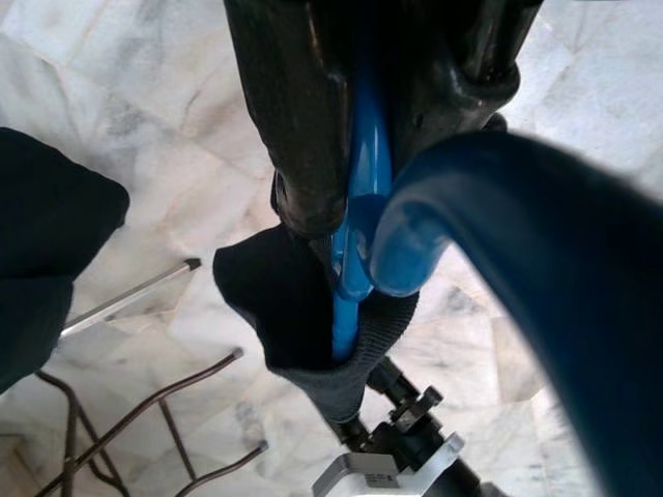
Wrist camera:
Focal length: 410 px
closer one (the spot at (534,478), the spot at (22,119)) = The spot at (22,119)
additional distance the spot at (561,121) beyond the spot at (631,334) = 80.2 centimeters
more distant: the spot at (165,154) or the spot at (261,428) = The spot at (261,428)
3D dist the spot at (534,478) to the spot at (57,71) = 183.2 centimeters
